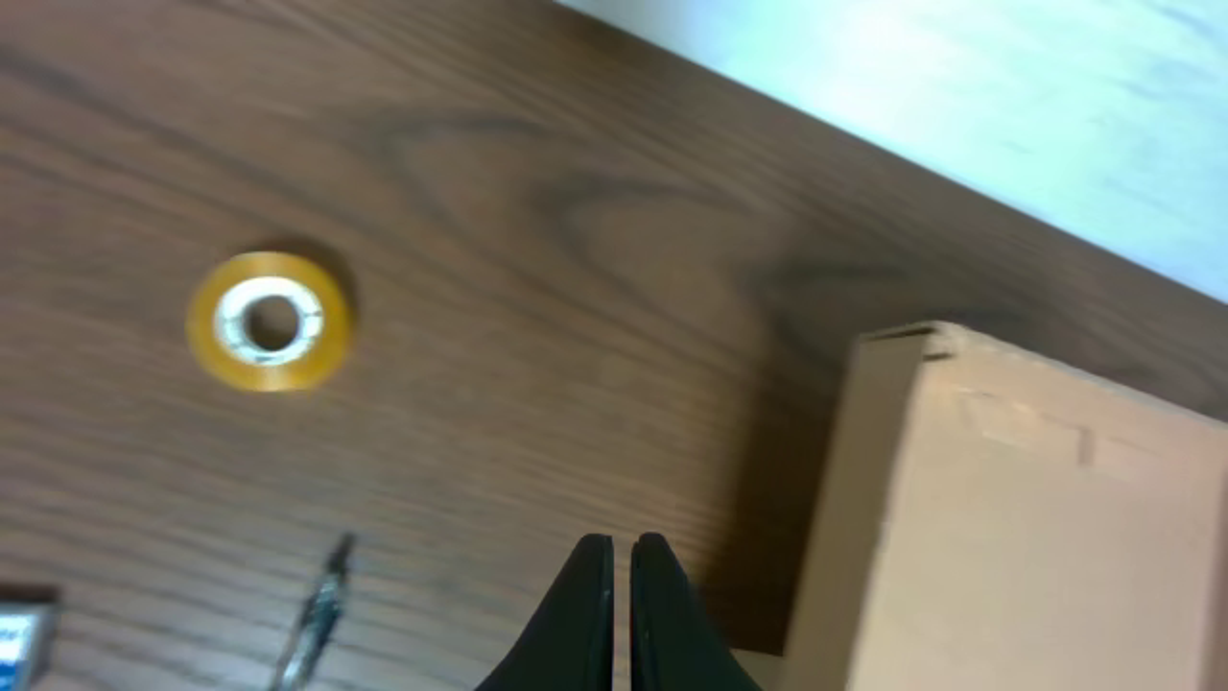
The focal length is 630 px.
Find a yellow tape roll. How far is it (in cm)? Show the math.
Position in the image: (258, 277)
Endpoints: (268, 252), (268, 390)
Apparent span = 390 - 252 = 138 px
Actual span ≈ 5.5 cm
Distance from the camera = focal length * actual span / apparent span = 630 * 5.5 / 138 = 25.1 cm
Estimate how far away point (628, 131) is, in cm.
31.6
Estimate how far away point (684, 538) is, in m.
0.304
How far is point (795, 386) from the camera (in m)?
0.329
